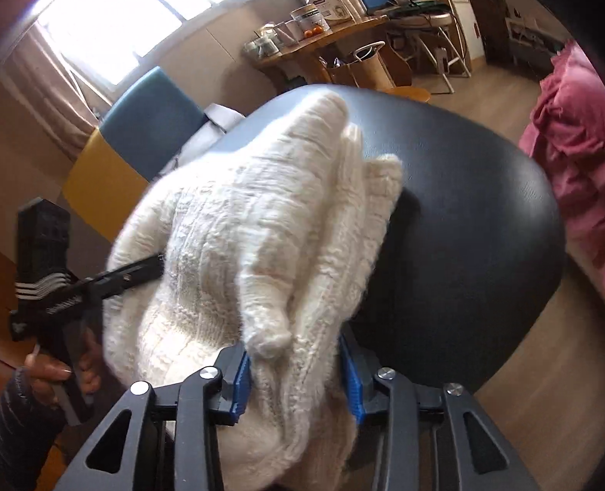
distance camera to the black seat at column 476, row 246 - 5 inches
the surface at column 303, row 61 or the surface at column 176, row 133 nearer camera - The surface at column 303, row 61
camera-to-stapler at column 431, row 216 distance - Stapler not found
